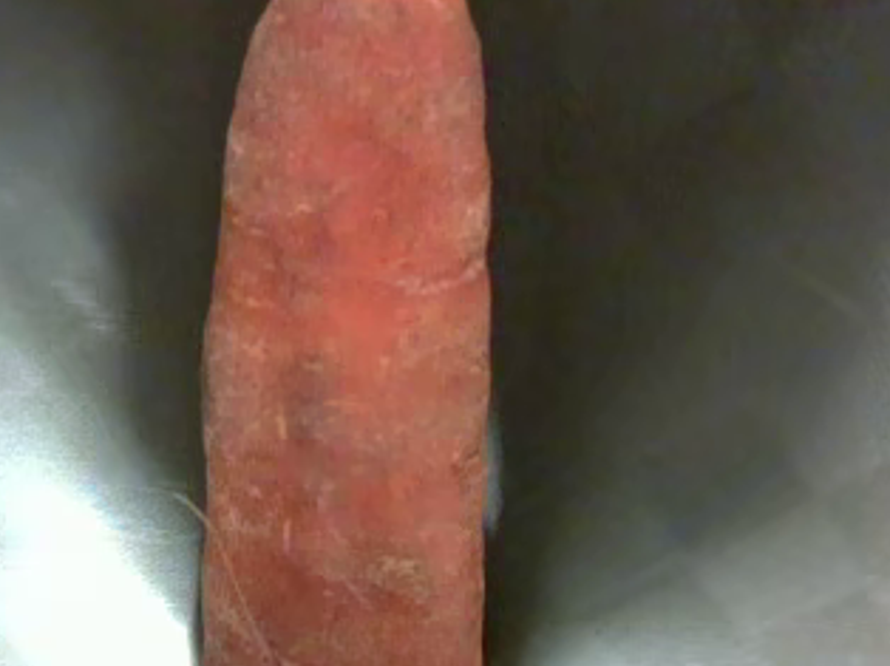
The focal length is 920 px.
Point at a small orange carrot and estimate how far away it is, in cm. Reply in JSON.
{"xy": [350, 406], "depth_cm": 6.9}
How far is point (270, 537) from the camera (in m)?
0.07
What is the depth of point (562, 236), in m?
0.07
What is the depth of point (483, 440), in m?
0.08
